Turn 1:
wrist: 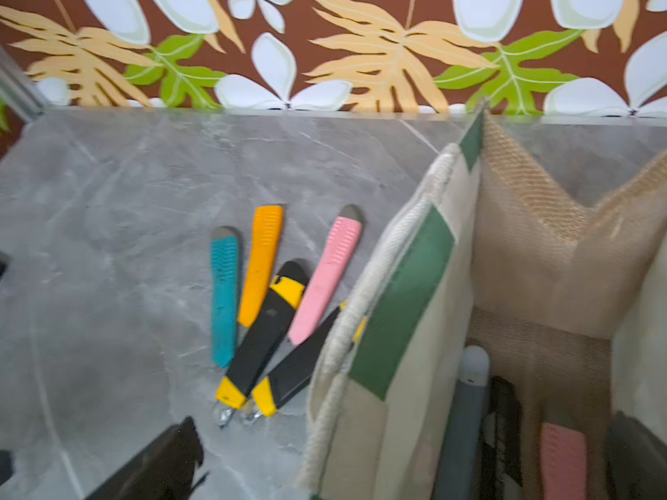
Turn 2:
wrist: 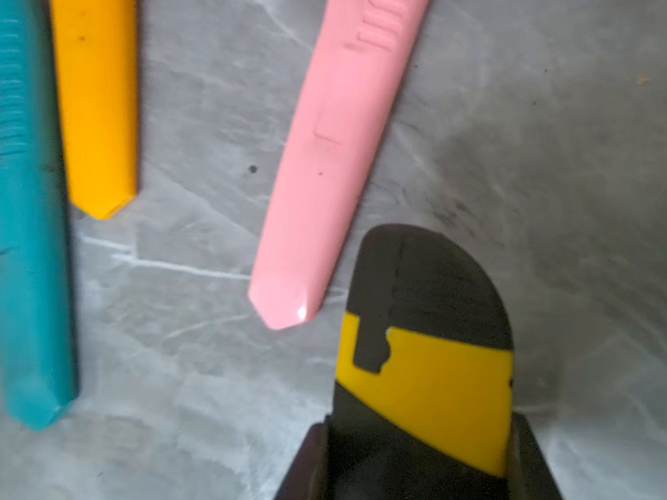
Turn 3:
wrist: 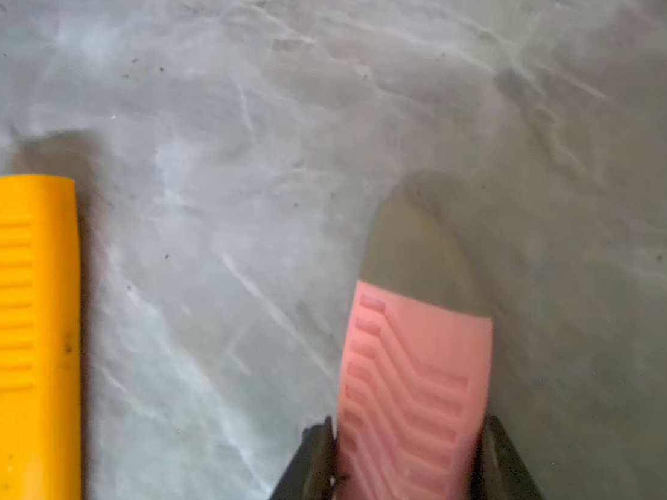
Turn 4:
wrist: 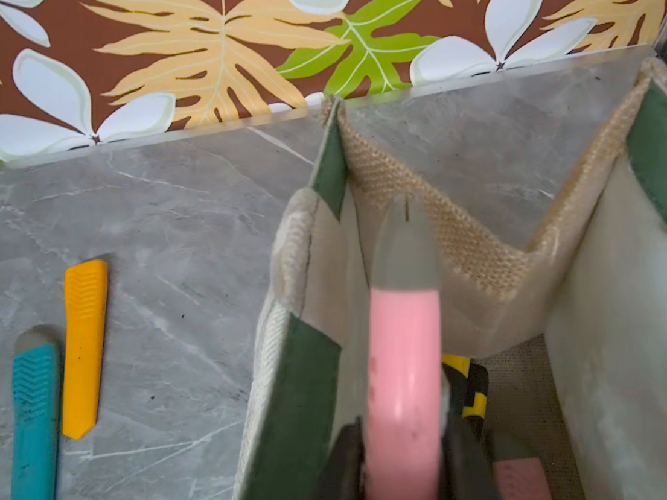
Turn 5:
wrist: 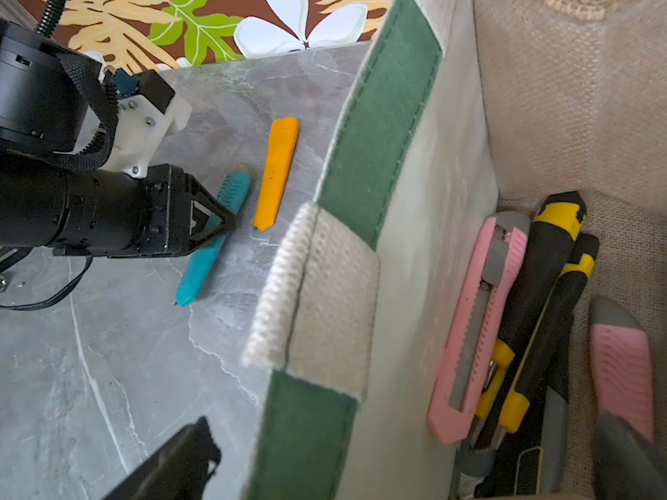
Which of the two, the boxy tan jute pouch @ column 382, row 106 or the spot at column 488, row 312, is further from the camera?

The spot at column 488, row 312

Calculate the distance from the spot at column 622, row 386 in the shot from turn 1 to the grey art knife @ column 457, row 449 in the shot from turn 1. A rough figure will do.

Approx. 14 centimetres

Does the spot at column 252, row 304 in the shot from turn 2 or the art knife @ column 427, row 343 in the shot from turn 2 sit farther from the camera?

The spot at column 252, row 304 in the shot from turn 2

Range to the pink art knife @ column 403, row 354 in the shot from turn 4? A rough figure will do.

Approx. 8 centimetres

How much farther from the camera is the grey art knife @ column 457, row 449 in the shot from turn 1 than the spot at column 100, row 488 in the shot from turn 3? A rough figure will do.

20 centimetres

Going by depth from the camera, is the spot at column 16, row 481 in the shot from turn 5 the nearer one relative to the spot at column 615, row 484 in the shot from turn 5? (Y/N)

N

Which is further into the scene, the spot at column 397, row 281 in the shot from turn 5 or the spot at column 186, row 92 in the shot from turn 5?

The spot at column 186, row 92 in the shot from turn 5

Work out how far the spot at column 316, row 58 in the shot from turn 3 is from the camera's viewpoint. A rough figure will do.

Approx. 11 centimetres

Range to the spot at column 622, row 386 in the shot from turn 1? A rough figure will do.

Approx. 29 centimetres

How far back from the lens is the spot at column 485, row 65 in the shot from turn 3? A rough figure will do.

Approx. 10 centimetres

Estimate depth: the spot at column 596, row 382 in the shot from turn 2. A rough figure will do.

Approx. 12 centimetres

